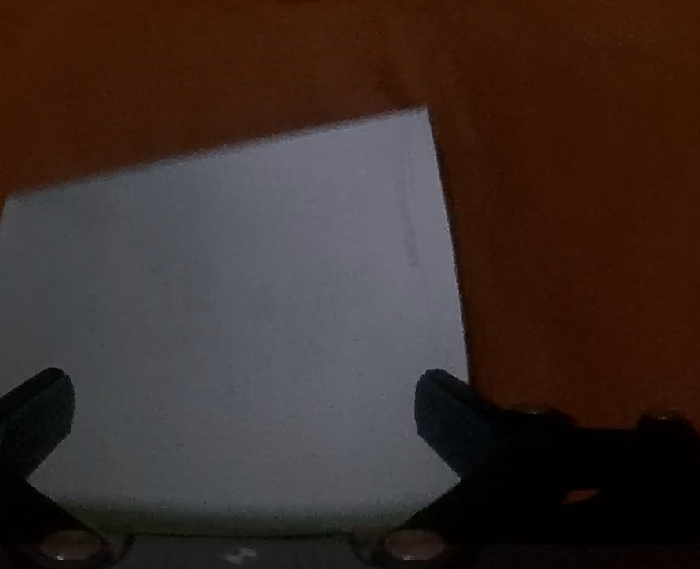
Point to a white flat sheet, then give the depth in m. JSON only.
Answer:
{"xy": [224, 291], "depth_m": 0.325}

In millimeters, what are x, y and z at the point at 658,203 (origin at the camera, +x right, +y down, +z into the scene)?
(176, -42, 295)

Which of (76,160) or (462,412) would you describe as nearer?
(462,412)

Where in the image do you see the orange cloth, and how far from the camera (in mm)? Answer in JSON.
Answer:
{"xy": [639, 103], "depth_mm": 322}

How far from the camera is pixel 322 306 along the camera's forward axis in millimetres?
305

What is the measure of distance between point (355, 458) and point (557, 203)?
0.176 meters

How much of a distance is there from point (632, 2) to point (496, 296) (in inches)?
9.87

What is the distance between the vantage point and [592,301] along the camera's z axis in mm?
287

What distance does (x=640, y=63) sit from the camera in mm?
332

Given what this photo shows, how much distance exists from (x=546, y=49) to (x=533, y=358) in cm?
21.1

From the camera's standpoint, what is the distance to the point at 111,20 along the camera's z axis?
0.527 metres

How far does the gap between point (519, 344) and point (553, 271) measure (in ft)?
0.144

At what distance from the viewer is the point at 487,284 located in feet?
1.007

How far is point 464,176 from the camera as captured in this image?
33.7 cm

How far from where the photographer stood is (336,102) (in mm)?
389

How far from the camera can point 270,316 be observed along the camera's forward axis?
1.014 feet

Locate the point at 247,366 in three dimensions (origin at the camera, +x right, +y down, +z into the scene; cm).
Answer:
(-5.3, 4.4, 30.1)

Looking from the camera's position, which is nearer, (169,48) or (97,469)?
(97,469)

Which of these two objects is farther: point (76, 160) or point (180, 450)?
point (76, 160)
